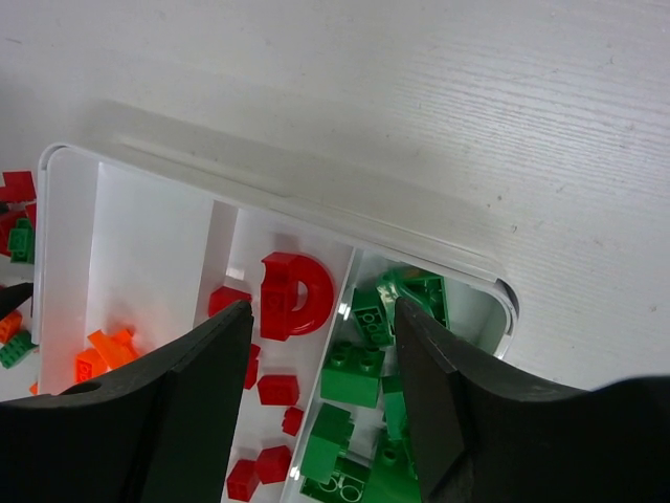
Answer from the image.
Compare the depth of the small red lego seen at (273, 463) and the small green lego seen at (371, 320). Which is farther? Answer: small red lego
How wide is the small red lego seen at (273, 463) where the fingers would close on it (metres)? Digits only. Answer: 0.024
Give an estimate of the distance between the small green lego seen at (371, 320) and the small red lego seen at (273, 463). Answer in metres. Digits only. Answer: 0.130
